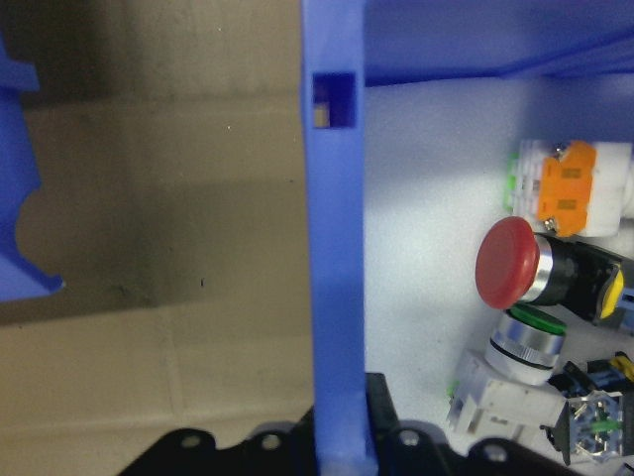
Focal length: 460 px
How much farther than pixel 359,195 is pixel 55,166 from the camera?
Answer: 23.9cm
